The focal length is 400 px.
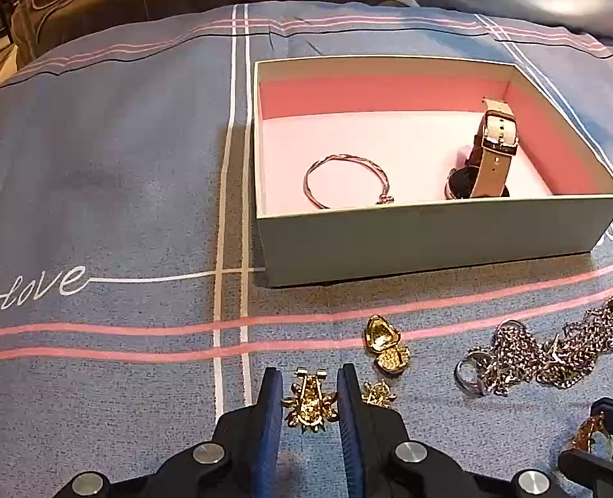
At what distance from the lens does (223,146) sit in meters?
0.267

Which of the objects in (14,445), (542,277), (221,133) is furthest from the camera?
(221,133)

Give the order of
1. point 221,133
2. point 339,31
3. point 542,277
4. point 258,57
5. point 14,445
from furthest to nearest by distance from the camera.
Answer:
point 339,31 → point 258,57 → point 221,133 → point 542,277 → point 14,445

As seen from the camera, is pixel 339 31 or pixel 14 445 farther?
pixel 339 31

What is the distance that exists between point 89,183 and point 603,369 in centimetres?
33.7

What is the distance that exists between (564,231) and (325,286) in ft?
0.443

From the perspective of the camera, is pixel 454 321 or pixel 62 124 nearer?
pixel 454 321

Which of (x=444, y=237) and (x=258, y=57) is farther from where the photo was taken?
(x=258, y=57)

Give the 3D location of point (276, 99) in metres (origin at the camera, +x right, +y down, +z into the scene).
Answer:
(-0.021, -0.106, 0.272)

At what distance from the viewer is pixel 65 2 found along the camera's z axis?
79.7cm

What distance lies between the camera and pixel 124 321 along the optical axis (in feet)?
0.603

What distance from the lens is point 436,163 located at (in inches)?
9.94

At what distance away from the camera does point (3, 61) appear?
94.89 inches

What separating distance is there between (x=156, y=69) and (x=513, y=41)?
401 millimetres

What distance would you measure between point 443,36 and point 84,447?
46.3 centimetres

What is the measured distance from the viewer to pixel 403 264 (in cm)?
19.3

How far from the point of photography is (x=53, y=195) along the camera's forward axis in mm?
245

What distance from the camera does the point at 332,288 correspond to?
19.7 centimetres

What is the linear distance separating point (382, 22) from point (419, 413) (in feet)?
1.308

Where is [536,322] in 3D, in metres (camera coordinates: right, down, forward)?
(0.119, 0.036, 0.181)

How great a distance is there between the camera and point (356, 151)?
0.260 metres

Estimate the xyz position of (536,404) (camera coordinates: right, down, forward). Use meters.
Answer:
(0.107, 0.071, 0.155)

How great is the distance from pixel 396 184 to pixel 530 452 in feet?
0.550
